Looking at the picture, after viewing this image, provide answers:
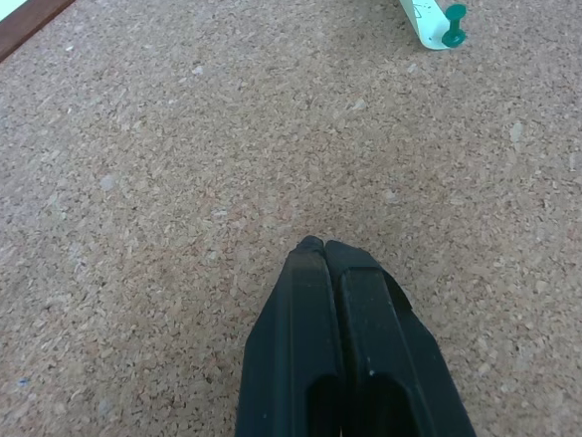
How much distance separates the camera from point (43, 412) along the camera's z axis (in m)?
0.093

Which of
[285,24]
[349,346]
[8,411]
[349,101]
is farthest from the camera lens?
[285,24]

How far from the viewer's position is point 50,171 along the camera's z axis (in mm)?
128

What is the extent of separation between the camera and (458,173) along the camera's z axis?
11.5 centimetres

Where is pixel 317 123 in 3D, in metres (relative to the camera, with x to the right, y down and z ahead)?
(0.009, -0.031, 0.128)

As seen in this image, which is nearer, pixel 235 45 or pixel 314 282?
pixel 314 282

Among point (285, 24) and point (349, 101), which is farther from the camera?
point (285, 24)

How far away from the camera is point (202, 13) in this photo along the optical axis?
16.1 centimetres

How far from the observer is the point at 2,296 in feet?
0.355

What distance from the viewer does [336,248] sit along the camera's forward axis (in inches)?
3.78

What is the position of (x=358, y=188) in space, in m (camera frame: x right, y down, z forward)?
(0.020, -0.009, 0.116)

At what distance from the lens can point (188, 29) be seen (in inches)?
6.17

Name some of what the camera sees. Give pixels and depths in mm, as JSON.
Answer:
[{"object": "green pushpin", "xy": [453, 23], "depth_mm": 136}]

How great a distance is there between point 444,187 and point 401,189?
0.49 inches

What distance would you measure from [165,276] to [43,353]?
36mm

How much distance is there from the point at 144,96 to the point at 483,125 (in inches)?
4.54

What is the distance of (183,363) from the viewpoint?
9.6 centimetres
